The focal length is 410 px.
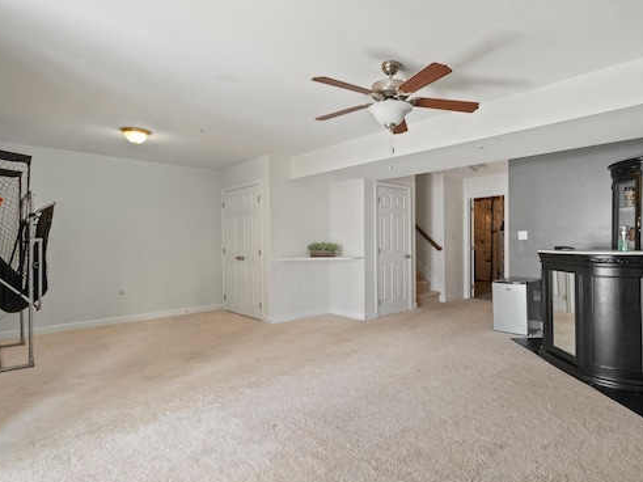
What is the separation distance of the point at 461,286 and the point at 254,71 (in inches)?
236

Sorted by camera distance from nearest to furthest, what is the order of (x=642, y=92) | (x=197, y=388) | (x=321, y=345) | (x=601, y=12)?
1. (x=601, y=12)
2. (x=642, y=92)
3. (x=197, y=388)
4. (x=321, y=345)

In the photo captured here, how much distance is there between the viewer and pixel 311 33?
2543 millimetres

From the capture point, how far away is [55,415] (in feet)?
9.61

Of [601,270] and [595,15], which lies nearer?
[595,15]

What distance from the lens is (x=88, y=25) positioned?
254 centimetres

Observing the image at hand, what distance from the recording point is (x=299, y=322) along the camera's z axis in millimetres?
5821

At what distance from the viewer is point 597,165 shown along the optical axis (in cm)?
425

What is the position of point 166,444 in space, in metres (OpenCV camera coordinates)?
(-0.88, 1.18, 2.43)

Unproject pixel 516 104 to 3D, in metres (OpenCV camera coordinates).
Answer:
(1.69, -1.18, 3.40)

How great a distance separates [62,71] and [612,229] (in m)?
5.14

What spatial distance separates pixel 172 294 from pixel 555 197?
18.5 feet

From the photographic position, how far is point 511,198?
507 centimetres

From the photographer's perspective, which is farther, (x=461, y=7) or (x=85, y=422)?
(x=85, y=422)

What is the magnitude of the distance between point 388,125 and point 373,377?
6.77 feet

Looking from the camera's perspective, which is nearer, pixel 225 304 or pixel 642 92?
pixel 642 92

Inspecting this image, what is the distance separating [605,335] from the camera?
3.00 m

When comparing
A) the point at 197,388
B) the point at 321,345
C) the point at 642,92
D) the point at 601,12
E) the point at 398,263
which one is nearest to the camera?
the point at 601,12

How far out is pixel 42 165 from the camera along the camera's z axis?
559 cm

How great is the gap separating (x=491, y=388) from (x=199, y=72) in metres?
3.28

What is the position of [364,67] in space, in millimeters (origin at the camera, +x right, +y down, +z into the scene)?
(323, -1260, 2967)

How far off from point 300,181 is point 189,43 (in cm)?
353

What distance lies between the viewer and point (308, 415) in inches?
108
